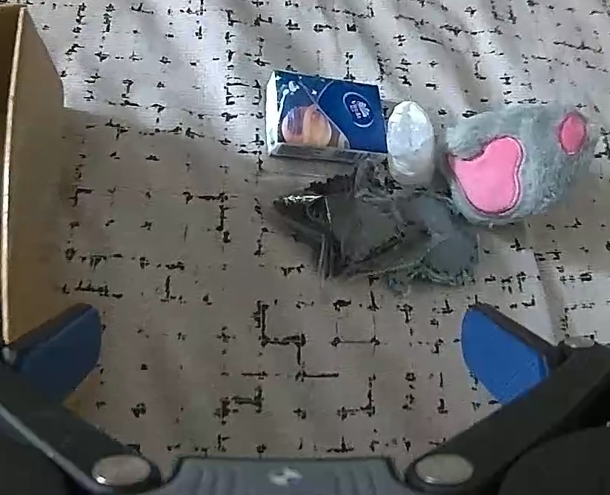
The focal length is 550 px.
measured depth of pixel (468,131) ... 0.298 m
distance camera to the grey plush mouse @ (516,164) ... 0.288 m
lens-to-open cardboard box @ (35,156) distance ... 0.230 m
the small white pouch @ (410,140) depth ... 0.315 m
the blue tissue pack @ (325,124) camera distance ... 0.319 m
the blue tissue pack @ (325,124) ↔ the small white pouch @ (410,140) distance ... 0.051 m
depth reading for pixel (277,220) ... 0.310 m
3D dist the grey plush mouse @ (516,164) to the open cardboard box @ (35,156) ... 0.248 m
